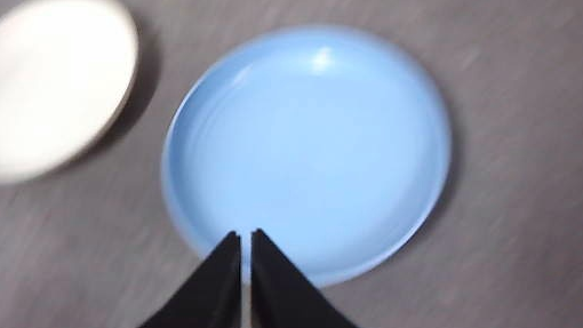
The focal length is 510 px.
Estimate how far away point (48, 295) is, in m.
0.39
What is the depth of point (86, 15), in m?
0.50
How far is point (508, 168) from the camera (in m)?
0.34
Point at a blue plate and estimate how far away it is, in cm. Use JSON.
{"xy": [311, 137], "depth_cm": 38.5}
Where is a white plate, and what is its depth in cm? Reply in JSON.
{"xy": [40, 86], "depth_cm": 49.0}
